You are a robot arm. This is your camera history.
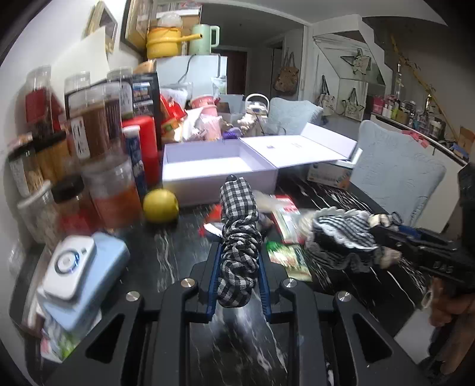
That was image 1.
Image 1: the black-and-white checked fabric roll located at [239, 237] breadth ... 2.4 centimetres
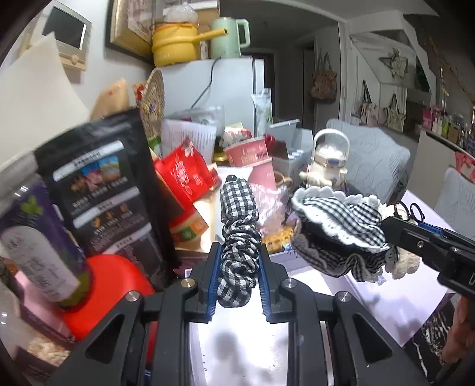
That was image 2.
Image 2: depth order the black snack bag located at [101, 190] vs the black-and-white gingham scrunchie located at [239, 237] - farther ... The black snack bag
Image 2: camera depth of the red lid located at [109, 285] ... 11.2 centimetres
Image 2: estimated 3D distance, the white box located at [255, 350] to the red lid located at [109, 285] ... 19.5 centimetres
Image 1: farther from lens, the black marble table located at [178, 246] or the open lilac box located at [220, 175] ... The open lilac box
